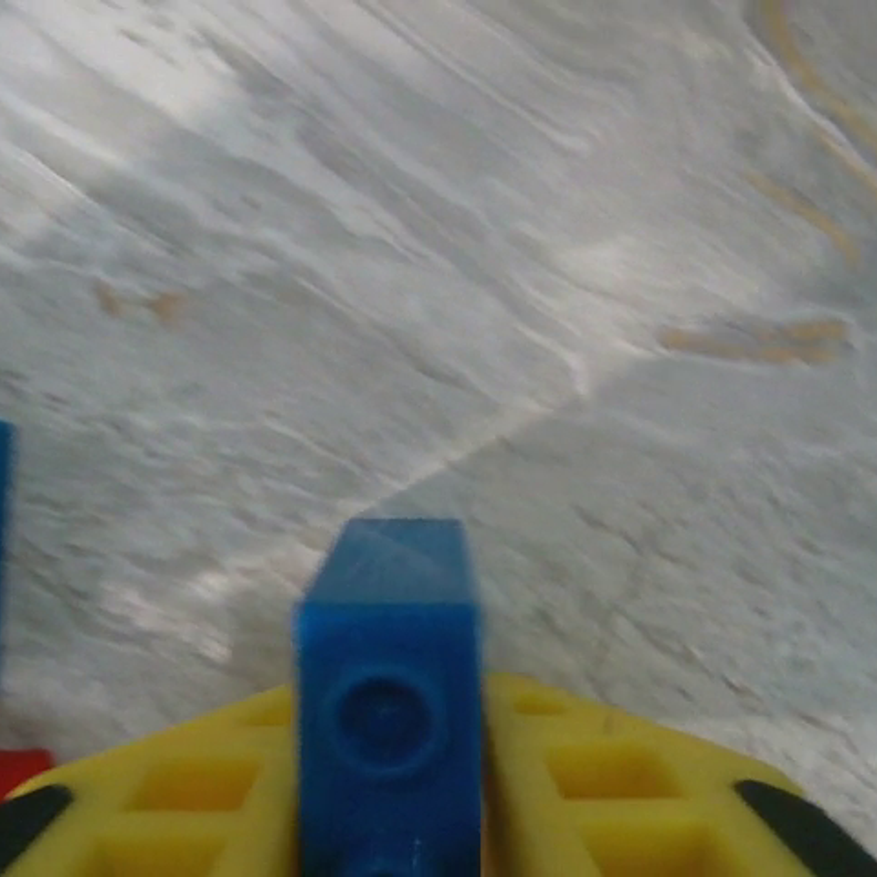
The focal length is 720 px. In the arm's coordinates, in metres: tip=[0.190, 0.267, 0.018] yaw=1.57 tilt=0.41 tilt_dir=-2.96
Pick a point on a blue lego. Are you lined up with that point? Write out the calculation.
Blue lego: pixel (386, 620)
Spot straight below the gripper: (403, 709)
Gap right in the picture: about 0.001 m
Gap up in the picture: about 0.022 m
Picture right, in the arm's axes = (cos(yaw), sin(yaw)) = (cos(1.57), sin(1.57)) = (0.001, 1.000)
Picture up, in the arm's axes = (-sin(yaw), cos(yaw)) = (-1.000, 0.001)
Move = gap right * picture right + gap up * picture up = 0.001 * (0.001, 1.000) + 0.022 * (-1.000, 0.001) = (-0.022, 0.001) m
Target = tip + move = (0.190, 0.267) + (-0.022, 0.001) = (0.168, 0.268) m
Distance to move = sqrt((-0.022)^2 + 0.001^2) = 0.022 m
Lined up (within 0.02 m)? 0.022 >= 0.02, so no
